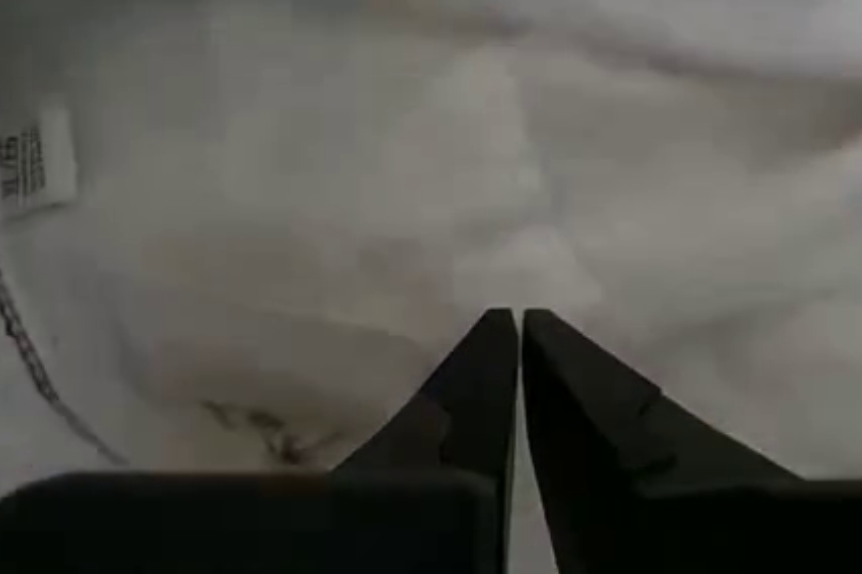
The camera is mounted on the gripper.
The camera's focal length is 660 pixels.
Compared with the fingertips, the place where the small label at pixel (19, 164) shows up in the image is higher.
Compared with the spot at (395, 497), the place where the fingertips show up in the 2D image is higher.
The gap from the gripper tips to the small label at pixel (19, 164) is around 11 centimetres.
